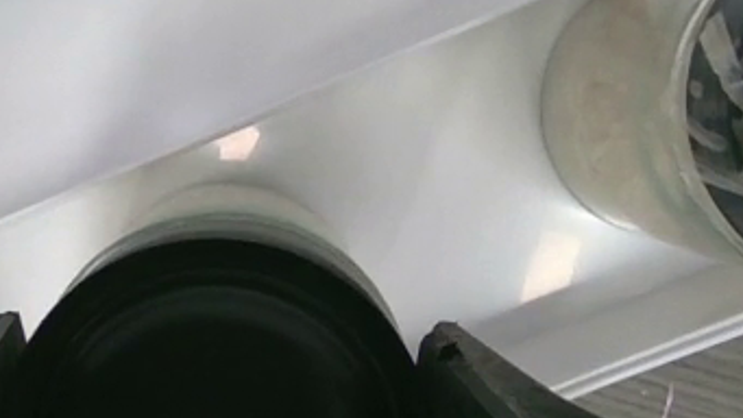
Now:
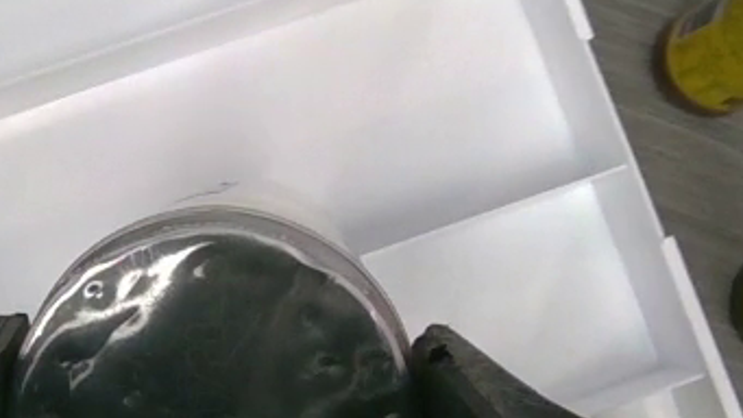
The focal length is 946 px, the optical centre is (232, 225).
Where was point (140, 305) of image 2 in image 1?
moved
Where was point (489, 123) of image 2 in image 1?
out of view
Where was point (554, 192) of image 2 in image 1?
out of view
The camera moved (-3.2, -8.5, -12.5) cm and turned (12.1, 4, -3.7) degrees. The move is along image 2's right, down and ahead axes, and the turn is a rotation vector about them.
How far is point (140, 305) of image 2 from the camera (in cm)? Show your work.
Same point in image 1: it moved, so can't triangulate
Depth ≈ 12.3 cm
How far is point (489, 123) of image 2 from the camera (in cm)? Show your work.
Same point in image 1: out of view, so can't triangulate
Depth ≈ 37.6 cm
